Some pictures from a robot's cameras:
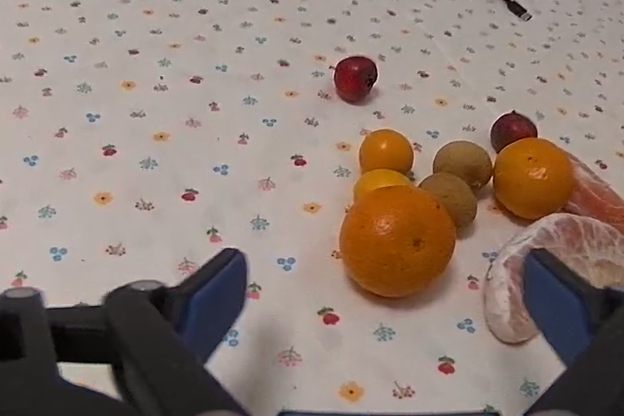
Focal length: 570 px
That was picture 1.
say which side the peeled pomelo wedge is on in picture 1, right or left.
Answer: right
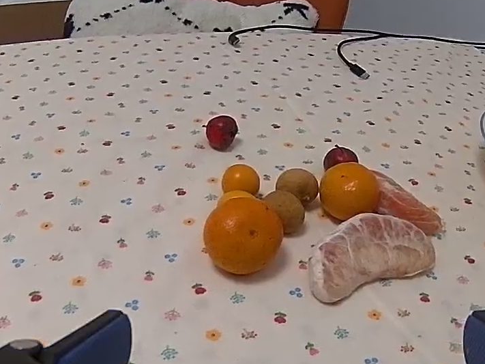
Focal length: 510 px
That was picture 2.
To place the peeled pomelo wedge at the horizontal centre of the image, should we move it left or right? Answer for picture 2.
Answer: left
